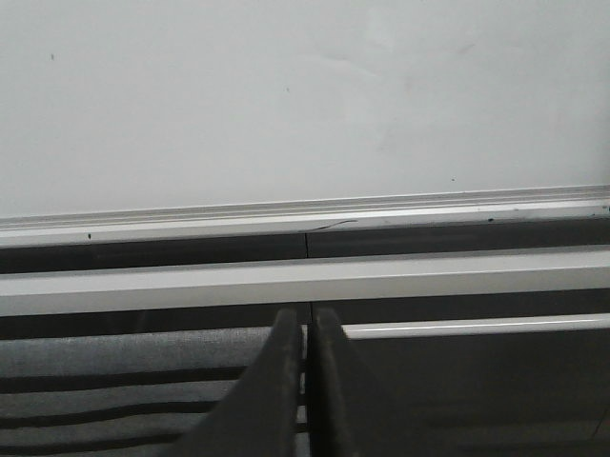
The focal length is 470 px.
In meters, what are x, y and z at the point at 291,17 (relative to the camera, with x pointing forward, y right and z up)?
(0.200, -0.006, 0.081)

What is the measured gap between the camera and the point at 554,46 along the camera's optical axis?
0.679ft

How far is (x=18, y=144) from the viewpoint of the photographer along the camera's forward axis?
0.23 metres

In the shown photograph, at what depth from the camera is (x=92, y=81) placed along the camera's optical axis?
216mm

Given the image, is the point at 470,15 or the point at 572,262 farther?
the point at 572,262

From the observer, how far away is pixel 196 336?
0.32 metres

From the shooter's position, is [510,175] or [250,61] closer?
[250,61]

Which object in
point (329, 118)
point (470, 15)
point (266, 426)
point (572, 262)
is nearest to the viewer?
point (266, 426)

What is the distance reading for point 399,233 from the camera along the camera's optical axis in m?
0.27

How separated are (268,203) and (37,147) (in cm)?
11.8

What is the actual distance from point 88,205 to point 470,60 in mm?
207

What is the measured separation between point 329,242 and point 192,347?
129 mm

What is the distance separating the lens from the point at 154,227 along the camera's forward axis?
261 millimetres

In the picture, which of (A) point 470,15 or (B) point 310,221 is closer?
(A) point 470,15

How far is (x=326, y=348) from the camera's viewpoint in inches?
3.59

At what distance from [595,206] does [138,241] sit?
252 millimetres

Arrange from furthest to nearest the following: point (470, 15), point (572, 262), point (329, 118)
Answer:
point (572, 262)
point (329, 118)
point (470, 15)

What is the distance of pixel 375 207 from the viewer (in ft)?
0.84

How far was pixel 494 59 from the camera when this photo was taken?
0.21m

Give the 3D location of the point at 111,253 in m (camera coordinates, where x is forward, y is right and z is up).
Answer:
(0.281, -0.116, -0.026)

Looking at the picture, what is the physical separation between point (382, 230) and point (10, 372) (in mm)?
280

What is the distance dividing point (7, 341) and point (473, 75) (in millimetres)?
334

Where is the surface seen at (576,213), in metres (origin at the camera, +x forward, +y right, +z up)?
(0.258, 0.147, -0.002)
